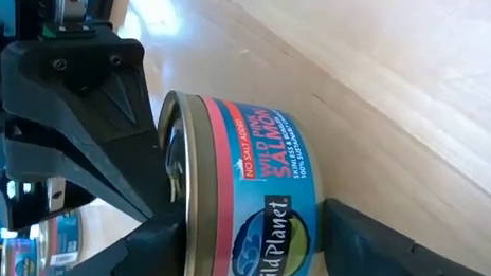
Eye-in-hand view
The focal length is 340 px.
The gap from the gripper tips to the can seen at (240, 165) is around 22 millimeters.
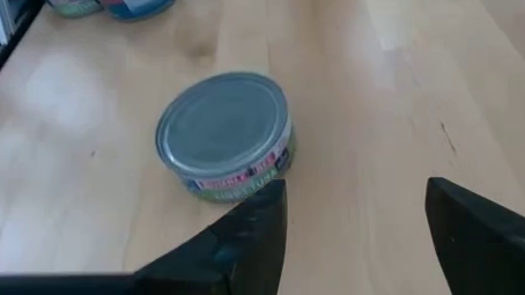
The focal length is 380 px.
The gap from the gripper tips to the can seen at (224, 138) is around 139 millimeters.
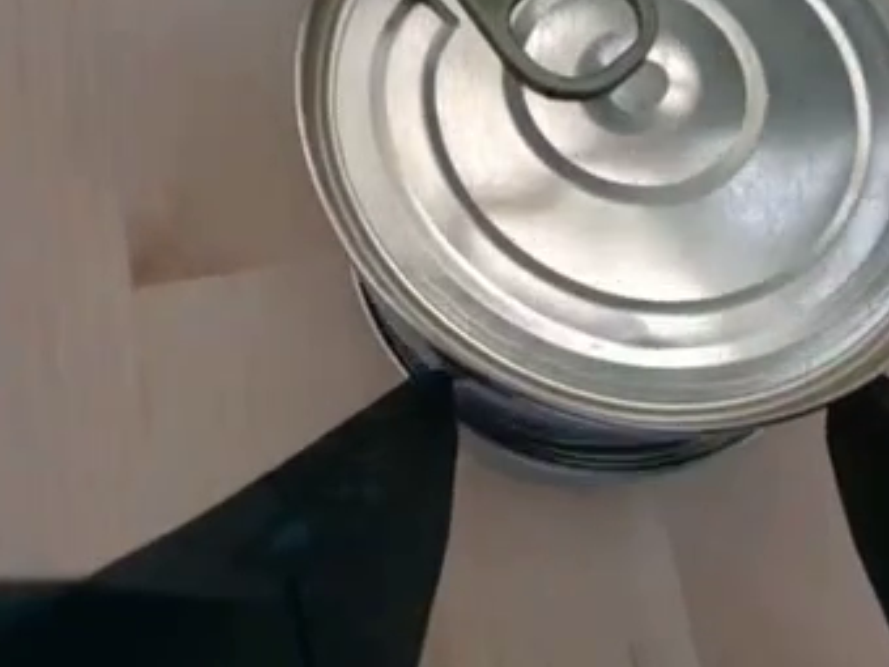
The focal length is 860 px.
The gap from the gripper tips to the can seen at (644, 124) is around 38 millimeters.
